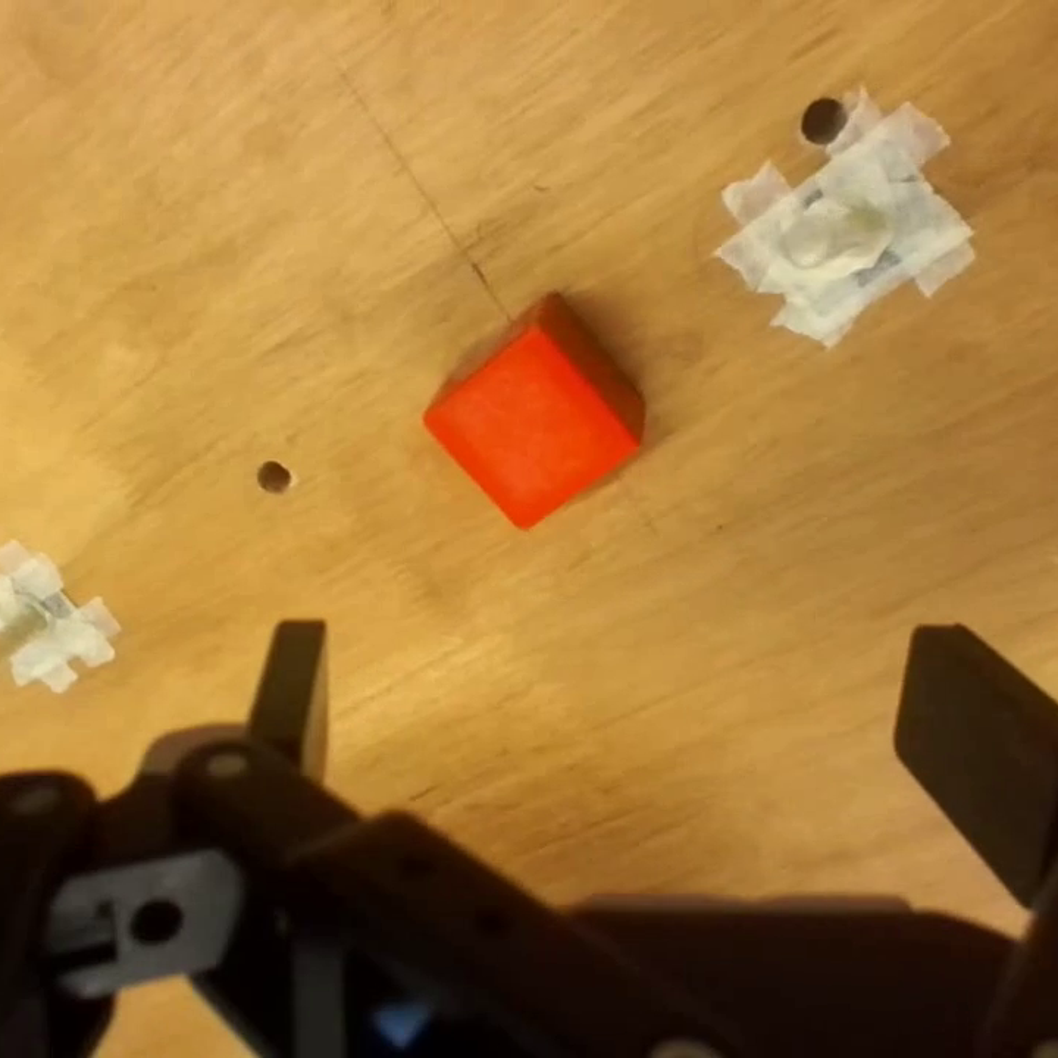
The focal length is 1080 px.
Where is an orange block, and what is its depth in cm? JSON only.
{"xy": [538, 423], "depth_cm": 24.3}
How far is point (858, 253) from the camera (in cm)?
23.8
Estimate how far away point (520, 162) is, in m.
0.247
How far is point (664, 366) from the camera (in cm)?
26.1
